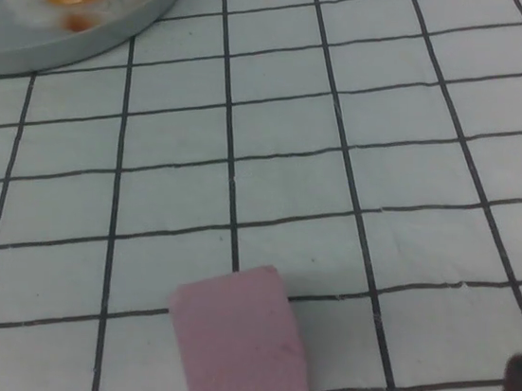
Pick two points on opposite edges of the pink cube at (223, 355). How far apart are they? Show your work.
Actual span ≈ 3.5 cm
Endpoints: (182, 365), (300, 337)
Span in pixels = √((300 − 182)² + (365 − 337)²) = 121 px
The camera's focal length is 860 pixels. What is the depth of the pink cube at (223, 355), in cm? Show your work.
Distance = focal length × actual span / span in pixels = 860 × 3.5 / 121 = 24.9 cm
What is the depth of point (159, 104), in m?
0.40
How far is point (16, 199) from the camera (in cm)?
35.8
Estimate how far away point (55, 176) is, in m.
0.37
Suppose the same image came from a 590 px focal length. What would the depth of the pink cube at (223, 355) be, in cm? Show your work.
Distance = focal length × actual span / span in pixels = 590 × 3.5 / 121 = 17.1 cm
